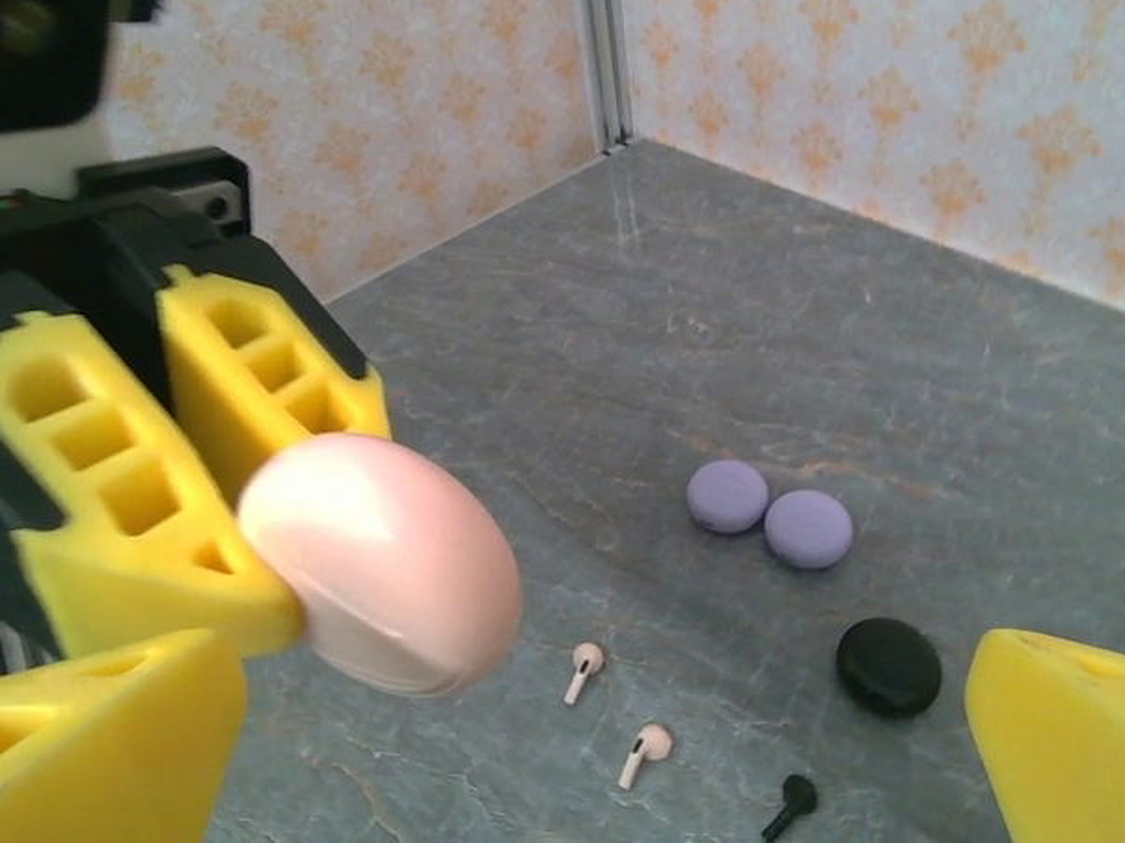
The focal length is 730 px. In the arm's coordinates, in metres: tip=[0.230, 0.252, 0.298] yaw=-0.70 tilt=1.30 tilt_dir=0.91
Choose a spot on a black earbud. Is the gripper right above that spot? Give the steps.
Black earbud: pixel (792, 802)
Going straight down, the gripper lands: below the picture
Offset right in the picture ≈ 0.046 m
Offset up in the picture ≈ 0.073 m
Picture right, in the arm's axes = (cos(yaw), sin(yaw)) = (cos(-0.70), sin(-0.70)) = (0.765, -0.644)
Picture up, in the arm's axes = (-sin(yaw), cos(yaw)) = (0.644, 0.765)
Move = offset right * picture right + offset up * picture up = 0.046 * (0.765, -0.644) + 0.073 * (0.644, 0.765) = (0.082, 0.026) m
New position = tip + move = (0.230, 0.252) + (0.082, 0.026) = (0.312, 0.278) m
Length of the move = sqrt(0.082^2 + 0.026^2) = 0.086 m
Lined up (within 0.02 m)? 0.086 >= 0.02, so no
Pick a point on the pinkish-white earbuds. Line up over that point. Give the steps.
Pinkish-white earbuds: pixel (585, 669)
Going straight down, the gripper lands: below the picture
Offset right in the picture ≈ -0.049 m
Offset up in the picture ≈ 0.143 m
Picture right, in the arm's axes = (cos(yaw), sin(yaw)) = (cos(-0.70), sin(-0.70)) = (0.765, -0.644)
Picture up, in the arm's axes = (-sin(yaw), cos(yaw)) = (0.644, 0.765)
Move = offset right * picture right + offset up * picture up = -0.049 * (0.765, -0.644) + 0.143 * (0.644, 0.765) = (0.055, 0.141) m
New position = tip + move = (0.230, 0.252) + (0.055, 0.141) = (0.285, 0.393) m
Length of the move = sqrt(0.055^2 + 0.141^2) = 0.151 m
Lined up already (within 0.02 m)? 0.151 >= 0.02, so no
